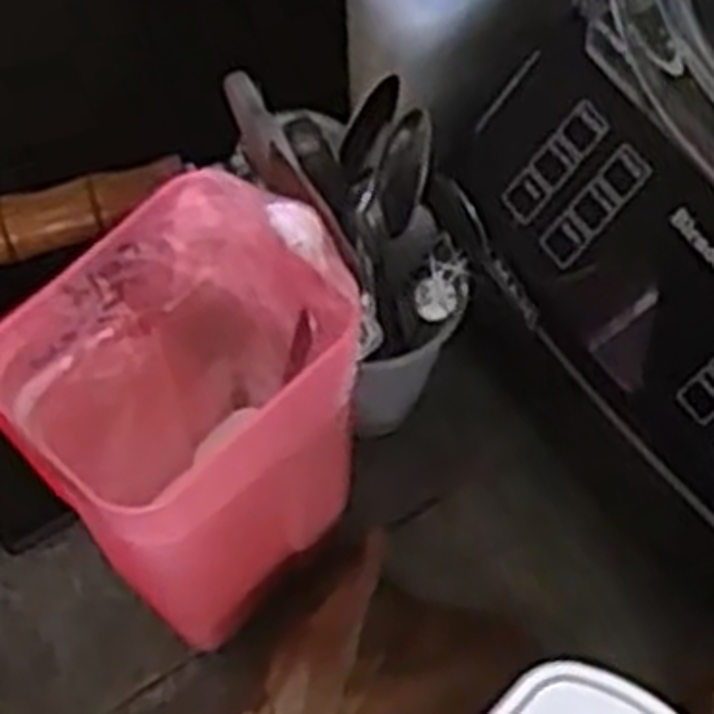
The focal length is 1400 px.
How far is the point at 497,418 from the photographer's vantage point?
28.20 inches

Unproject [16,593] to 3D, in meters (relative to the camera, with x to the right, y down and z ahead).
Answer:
(-0.163, 0.113, 0.665)

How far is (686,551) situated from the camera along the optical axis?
657 mm

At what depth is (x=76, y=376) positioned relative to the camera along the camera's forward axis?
52.1 cm

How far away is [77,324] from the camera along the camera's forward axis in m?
0.506

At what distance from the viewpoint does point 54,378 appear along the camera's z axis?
0.512m

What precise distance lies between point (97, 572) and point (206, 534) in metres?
0.109

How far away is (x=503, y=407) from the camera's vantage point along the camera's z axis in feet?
2.348

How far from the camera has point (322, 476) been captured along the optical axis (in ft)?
2.014

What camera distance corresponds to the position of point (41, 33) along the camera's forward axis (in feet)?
2.849

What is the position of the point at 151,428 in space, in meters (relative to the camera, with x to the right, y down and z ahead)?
(-0.086, 0.030, 0.586)

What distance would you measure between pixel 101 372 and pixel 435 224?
170 mm

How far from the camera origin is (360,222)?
58.4 cm

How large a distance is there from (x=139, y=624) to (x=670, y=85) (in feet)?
1.115

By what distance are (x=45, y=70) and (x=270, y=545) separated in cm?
40.5

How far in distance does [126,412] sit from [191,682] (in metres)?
0.160

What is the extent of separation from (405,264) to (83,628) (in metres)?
0.229

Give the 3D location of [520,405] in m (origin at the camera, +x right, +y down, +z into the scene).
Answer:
(0.083, 0.025, 0.713)
